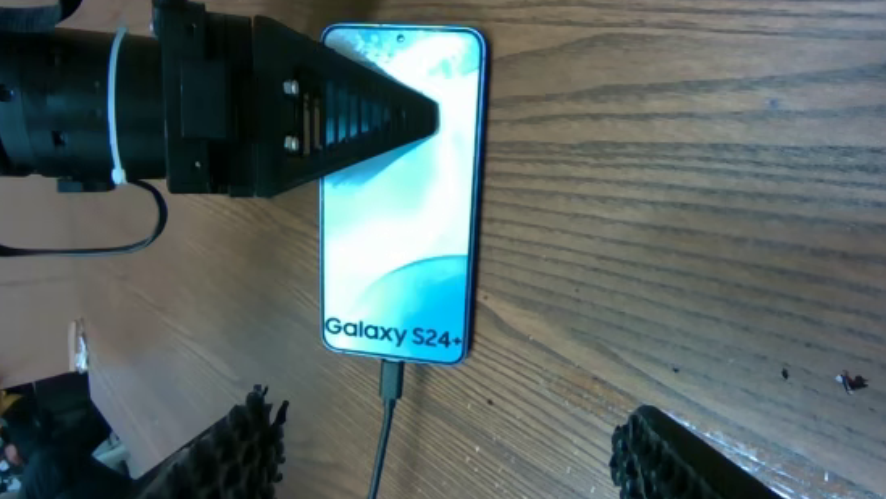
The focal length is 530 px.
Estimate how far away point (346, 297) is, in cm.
26.7
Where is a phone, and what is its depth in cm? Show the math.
Location: (401, 199)
Edge pixels: (398, 358), (405, 26)
Span in pixels = √((405 − 398)² + (358 − 26)²) = 332 px
True span ≈ 15.8 cm
Distance = focal length × true span / span in pixels = 530 × 15.8 / 332 = 25.2 cm
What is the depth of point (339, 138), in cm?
21.4
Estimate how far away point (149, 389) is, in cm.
58.5
